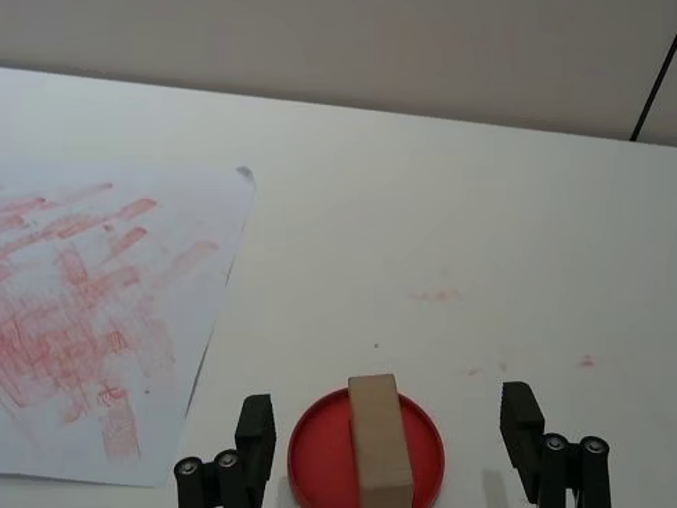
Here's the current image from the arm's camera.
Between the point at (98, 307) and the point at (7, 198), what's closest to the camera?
point at (98, 307)
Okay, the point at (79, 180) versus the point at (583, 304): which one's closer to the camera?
point at (583, 304)
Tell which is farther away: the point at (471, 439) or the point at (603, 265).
point at (603, 265)
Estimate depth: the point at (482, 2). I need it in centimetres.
36.0
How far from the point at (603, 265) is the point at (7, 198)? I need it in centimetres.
34.9
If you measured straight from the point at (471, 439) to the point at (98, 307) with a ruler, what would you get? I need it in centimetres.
19.3
